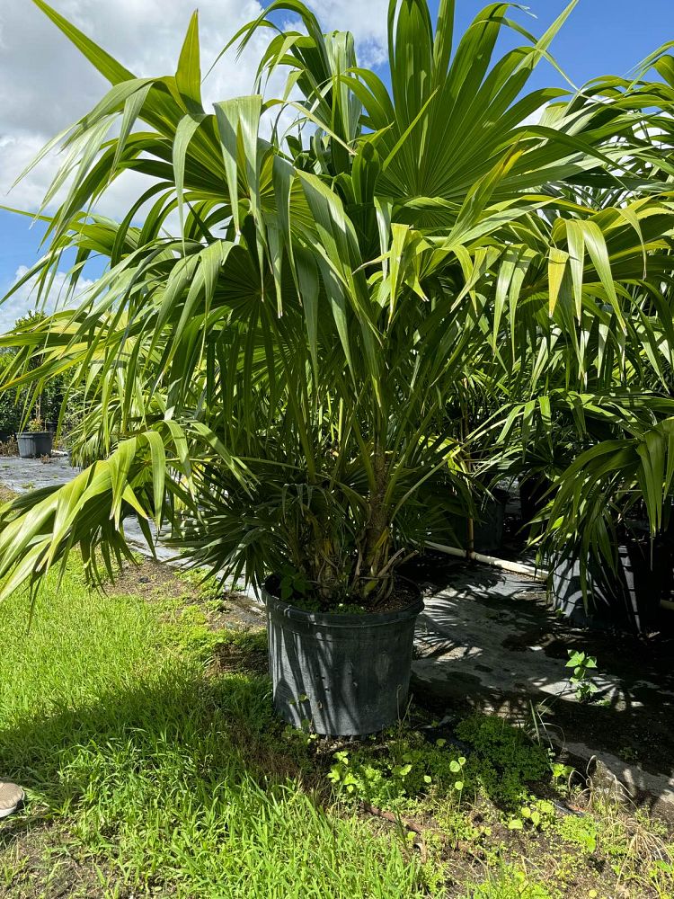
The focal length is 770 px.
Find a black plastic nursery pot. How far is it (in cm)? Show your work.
Position in the image: (340, 666)
Endpoints: (270, 654), (408, 677)
Span in pixels = √((408 - 270)² + (677 - 654)²) = 140 px
Real span ≈ 47.6 cm
Depth = focal length × real span / span in pixels = 770 × 47.6 / 140 = 261.8 cm
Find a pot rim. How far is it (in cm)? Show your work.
Position in the image: (344, 618)
Endpoints: (265, 605), (418, 614)
Span in pixels = √((418 - 265)² + (614 - 605)²) = 153 px
Real span ≈ 50.4 cm
Depth = focal length × real span / span in pixels = 770 × 50.4 / 153 = 253.6 cm
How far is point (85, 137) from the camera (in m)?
1.73
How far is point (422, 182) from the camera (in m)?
2.29
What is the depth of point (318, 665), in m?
2.60
